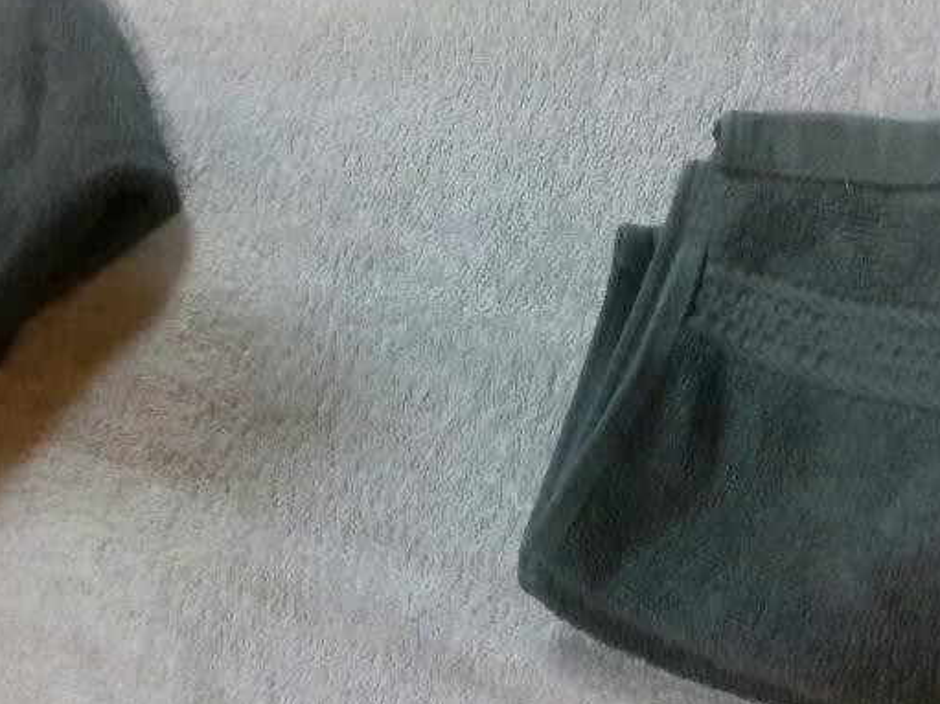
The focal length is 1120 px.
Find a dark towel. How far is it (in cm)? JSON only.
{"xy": [828, 497], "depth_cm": 29.5}
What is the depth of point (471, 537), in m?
0.369
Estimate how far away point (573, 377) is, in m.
0.362
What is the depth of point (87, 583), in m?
0.444
